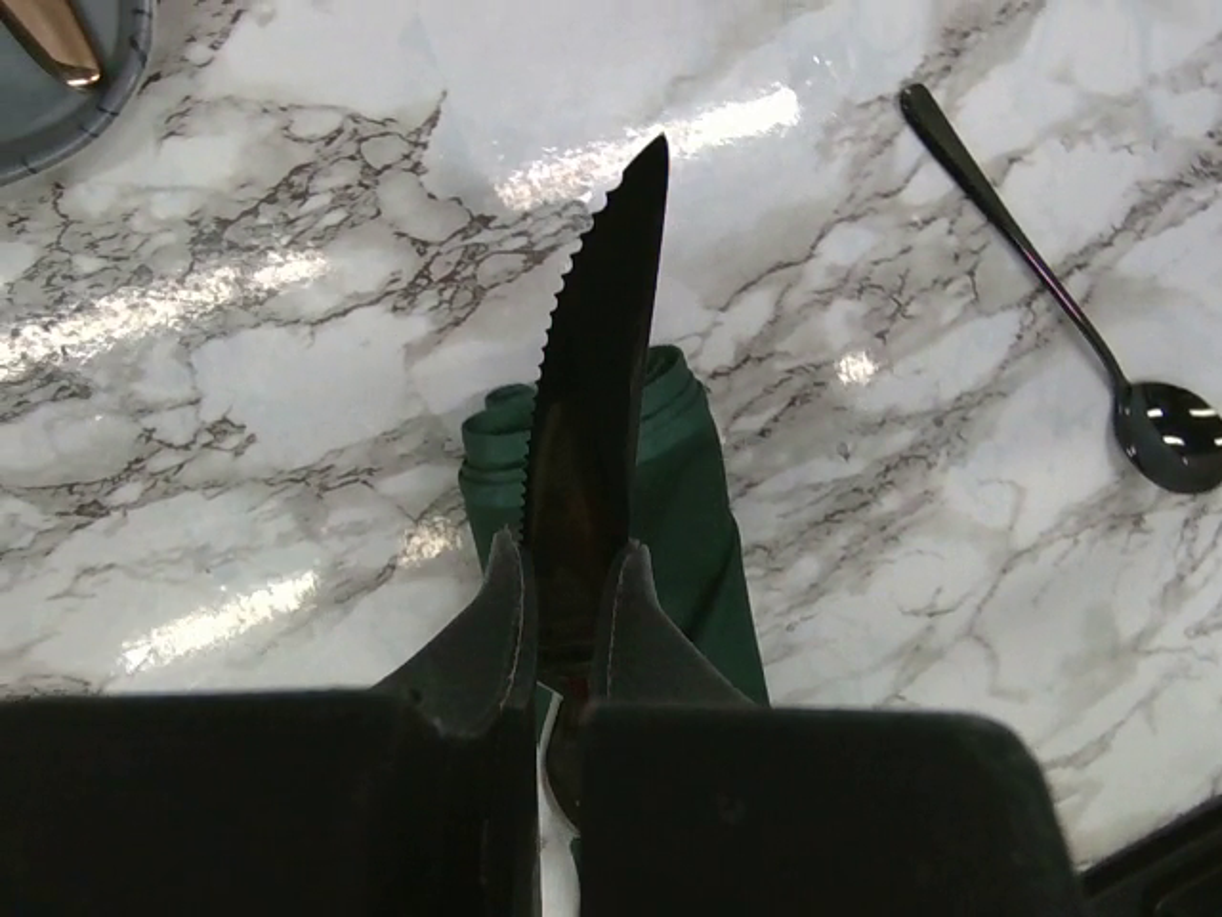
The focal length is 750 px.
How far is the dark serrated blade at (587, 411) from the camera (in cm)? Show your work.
Real size: about 1.7 cm
Edge pixels: (536, 405), (638, 417)
Size in pixels = sqrt((638 - 536)^2 + (417 - 405)^2) = 103 px
Depth = focal length * real size / size in pixels = 750 * 1.7 / 103 = 12.4 cm
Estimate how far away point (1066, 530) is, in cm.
31.5
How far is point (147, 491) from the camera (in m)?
0.210
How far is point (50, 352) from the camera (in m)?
0.194
